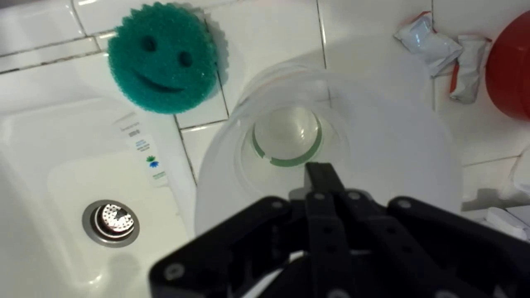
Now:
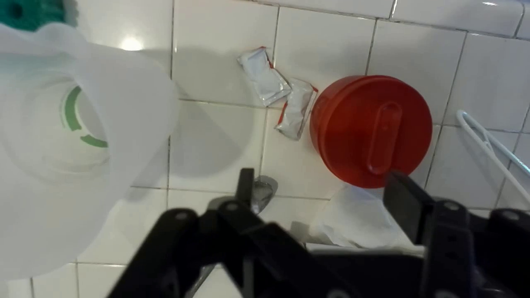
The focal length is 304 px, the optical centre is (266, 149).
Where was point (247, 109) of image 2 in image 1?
[414, 85]
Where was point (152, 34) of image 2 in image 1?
[301, 40]
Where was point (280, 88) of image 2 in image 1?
[451, 52]
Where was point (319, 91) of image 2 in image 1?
[492, 40]
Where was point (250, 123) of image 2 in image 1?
[417, 99]
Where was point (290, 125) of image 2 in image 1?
[466, 88]
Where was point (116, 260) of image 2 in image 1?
hidden
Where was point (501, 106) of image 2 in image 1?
out of view
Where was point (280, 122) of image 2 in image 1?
[453, 89]
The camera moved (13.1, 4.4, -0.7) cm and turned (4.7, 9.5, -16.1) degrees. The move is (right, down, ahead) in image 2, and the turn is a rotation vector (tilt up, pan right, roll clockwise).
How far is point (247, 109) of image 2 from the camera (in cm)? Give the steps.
In image 1: (414, 85)
Lens distortion: small
Corrected for the turn = (414, 85) rotated by (-4.7, -9.5, 16.1) degrees = (363, 147)
Shift in x = 363 − 247 = 116 px
Pixels from centre = 363 − 266 = 97 px
Depth = (focal length × move right − pixels from centre × move ahead) / shift = (304 × 13.1 − 97 × (-0.7)) / 116 = (3982.4 − (-67.9)) / 116 = 4050.3 / 116 = 34.9 cm
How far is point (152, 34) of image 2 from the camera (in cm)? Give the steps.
In image 1: (301, 40)
Lens distortion: small
Corrected for the turn = (301, 40) rotated by (-4.7, -9.5, 16.1) degrees = (275, 75)
Shift in x = 275 − 152 = 123 px
Pixels from centre = 275 − 266 = 9 px
Depth = (focal length × move right − pixels from centre × move ahead) / shift = (304 × 13.1 − 9 × (-0.7)) / 123 = (3982.4 − (-6.3)) / 123 = 3988.7 / 123 = 32.4 cm
